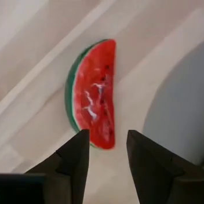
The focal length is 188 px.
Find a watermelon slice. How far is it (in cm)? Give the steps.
Location: (93, 95)
Edge pixels: (65, 93), (112, 94)
Size in the image = sqrt((112 - 65)^2 + (94 - 93)^2) = 47 px
Actual size: about 6.4 cm
Distance = focal length * actual size / size in the image = 188 * 6.4 / 47 = 25.6 cm
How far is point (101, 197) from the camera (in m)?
0.288
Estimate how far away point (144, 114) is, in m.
0.277
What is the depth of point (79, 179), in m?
0.071
